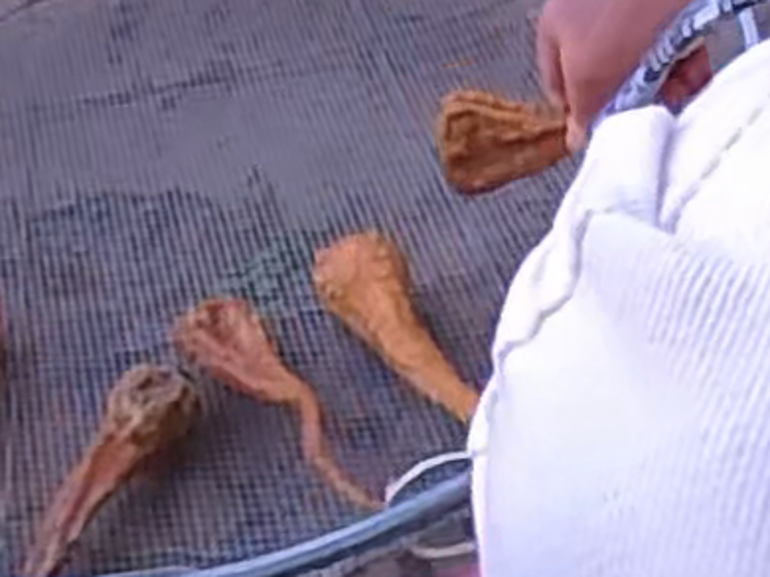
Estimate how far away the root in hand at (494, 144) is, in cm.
61.9
